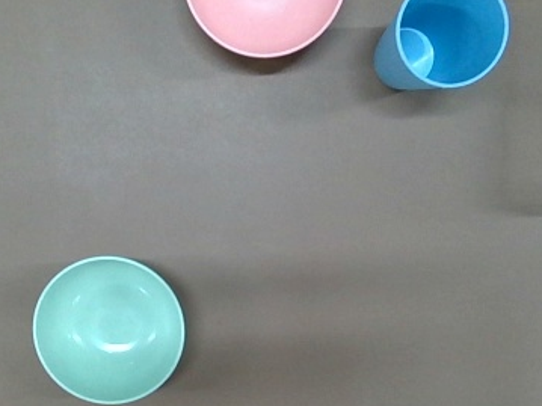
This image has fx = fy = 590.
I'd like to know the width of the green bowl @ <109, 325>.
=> Roughly 0.136 m.
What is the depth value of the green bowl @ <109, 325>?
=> Its depth is about 0.569 m.
